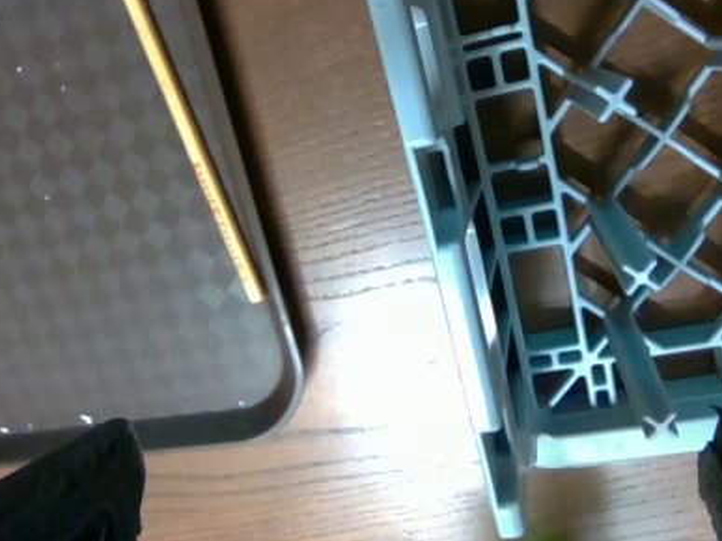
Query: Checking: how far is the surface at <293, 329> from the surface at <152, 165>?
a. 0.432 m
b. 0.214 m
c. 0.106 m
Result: c
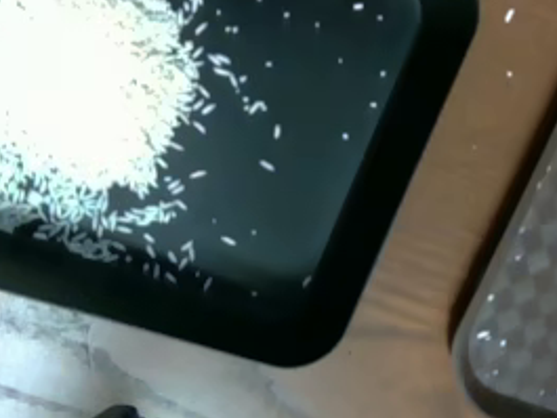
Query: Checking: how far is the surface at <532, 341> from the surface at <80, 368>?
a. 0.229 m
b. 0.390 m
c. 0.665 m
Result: a
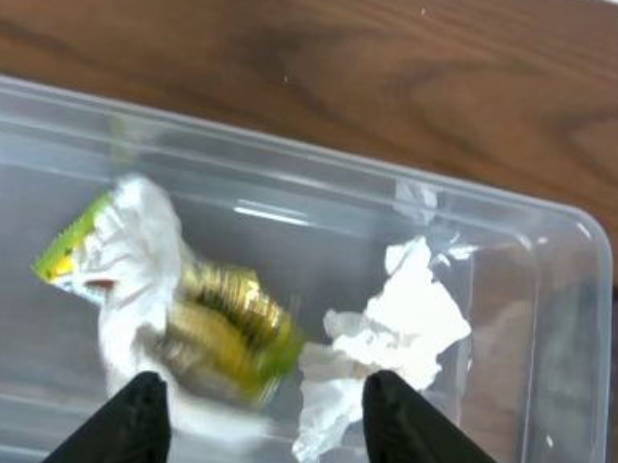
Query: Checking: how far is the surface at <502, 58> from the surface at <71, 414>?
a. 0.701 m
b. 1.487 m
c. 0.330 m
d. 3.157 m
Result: c
